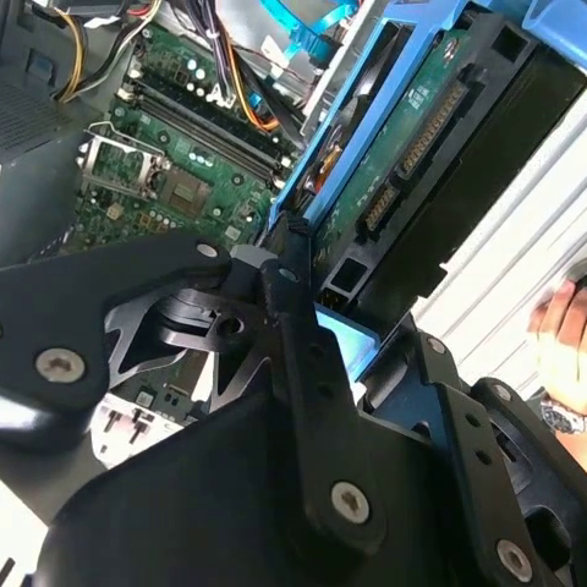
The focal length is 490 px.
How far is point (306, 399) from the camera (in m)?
0.08
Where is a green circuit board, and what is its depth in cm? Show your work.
Location: (396, 137)
Endpoints: (315, 268), (465, 31)
Apparent span = √((465 - 315)² + (268 - 31)²) = 280 px
Actual span ≈ 6.7 cm
Depth = focal length × actual span / apparent span = 490 × 6.7 / 280 = 11.7 cm
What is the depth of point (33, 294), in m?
0.07
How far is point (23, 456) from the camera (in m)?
0.06
